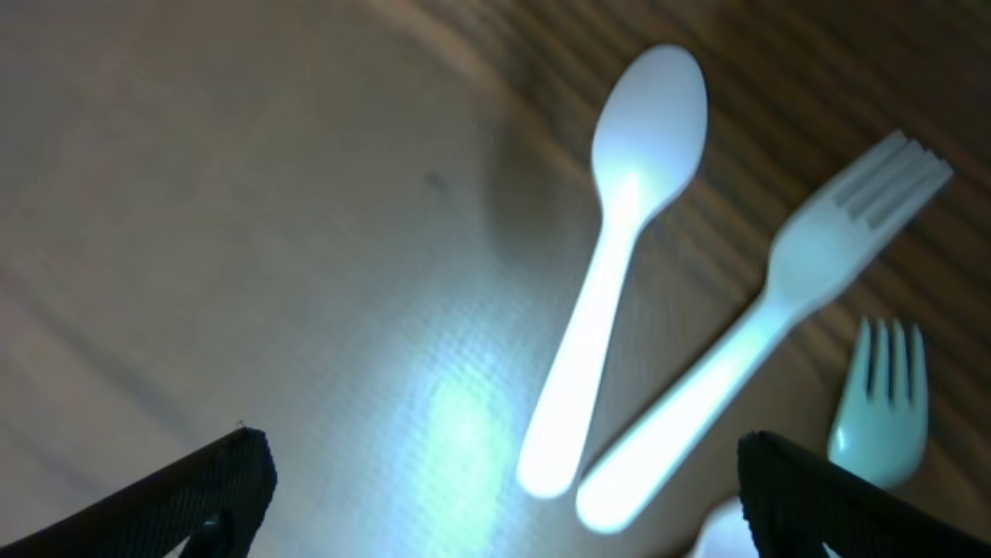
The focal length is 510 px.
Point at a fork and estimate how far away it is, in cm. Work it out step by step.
Pixel: (838, 231)
Edge pixels: (577, 513), (919, 145)
Size in pixels = √((919 - 577)² + (513 - 145)²) = 502 px
True size ≈ 17.3 cm
Distance = focal length · true size / size in pixels = 510 · 17.3 / 502 = 17.6 cm
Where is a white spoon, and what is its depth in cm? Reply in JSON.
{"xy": [648, 141], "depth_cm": 16.4}
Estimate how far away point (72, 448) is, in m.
0.235
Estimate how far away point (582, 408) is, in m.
0.189
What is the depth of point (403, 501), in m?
0.211
